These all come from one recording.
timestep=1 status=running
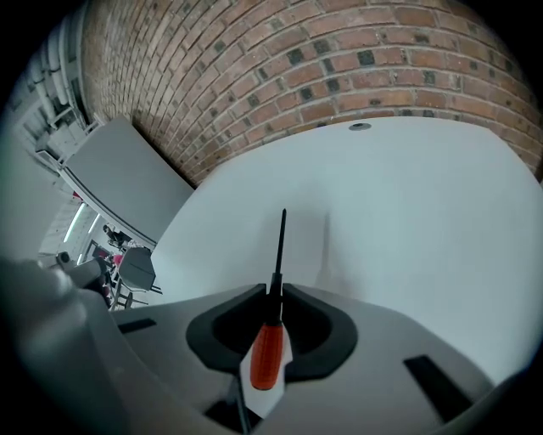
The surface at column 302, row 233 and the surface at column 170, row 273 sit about 35 cm from each other.
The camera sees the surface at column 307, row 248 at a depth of 15 cm.
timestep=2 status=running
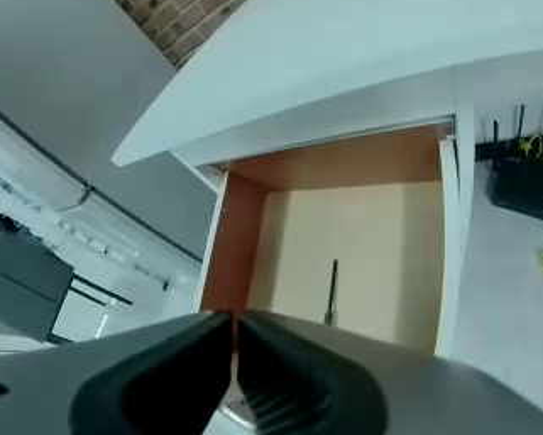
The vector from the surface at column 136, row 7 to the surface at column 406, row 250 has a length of 97 cm.
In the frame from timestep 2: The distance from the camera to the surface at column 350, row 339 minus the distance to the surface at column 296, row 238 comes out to -30 cm.
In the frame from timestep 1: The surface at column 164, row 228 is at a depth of 73 cm.
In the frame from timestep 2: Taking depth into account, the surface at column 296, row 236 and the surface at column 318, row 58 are 29 cm apart.
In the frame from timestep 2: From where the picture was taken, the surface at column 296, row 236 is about 39 cm away.
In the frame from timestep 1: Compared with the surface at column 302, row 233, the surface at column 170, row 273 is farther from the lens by 11 cm.
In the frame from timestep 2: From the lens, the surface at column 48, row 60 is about 40 cm away.
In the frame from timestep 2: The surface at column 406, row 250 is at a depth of 30 cm.
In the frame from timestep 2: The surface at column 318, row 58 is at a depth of 13 cm.
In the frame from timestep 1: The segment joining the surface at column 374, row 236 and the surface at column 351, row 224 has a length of 3 cm.
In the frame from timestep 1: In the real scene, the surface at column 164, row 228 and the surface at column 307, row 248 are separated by 100 cm, point to point.
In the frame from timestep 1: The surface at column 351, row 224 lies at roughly 14 cm from the camera.
